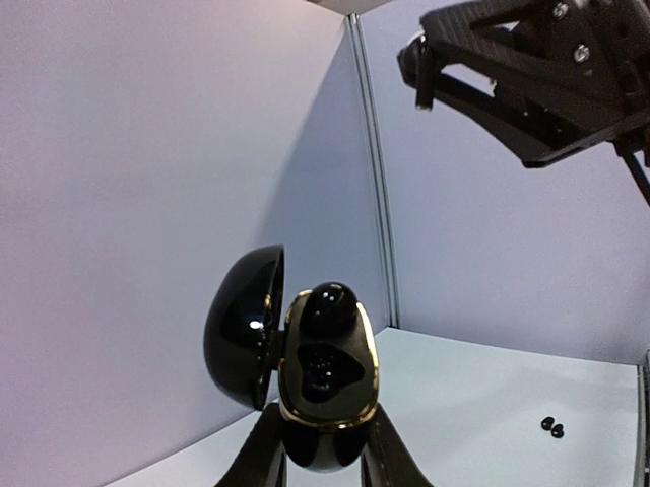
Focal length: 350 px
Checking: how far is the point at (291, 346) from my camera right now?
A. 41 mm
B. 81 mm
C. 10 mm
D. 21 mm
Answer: B
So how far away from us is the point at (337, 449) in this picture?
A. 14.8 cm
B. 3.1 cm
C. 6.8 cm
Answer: C
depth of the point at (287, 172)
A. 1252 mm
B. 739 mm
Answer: B
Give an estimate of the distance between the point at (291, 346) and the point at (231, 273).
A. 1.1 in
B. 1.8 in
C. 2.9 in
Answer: A
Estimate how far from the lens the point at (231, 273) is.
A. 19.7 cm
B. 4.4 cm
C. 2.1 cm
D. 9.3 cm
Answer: D
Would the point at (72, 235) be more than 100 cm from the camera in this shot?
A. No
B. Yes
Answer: A
